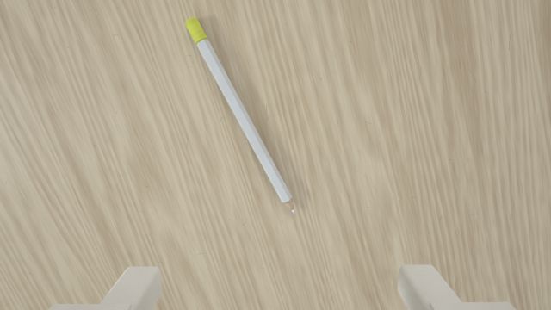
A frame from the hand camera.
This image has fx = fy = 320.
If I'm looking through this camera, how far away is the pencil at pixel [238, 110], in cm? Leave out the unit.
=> 21.3
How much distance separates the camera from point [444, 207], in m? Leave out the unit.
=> 0.238
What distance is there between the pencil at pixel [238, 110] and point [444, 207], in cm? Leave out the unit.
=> 16.8
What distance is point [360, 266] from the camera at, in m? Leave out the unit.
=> 0.251
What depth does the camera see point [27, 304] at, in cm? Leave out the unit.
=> 26.0
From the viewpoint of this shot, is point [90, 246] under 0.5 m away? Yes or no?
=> Yes
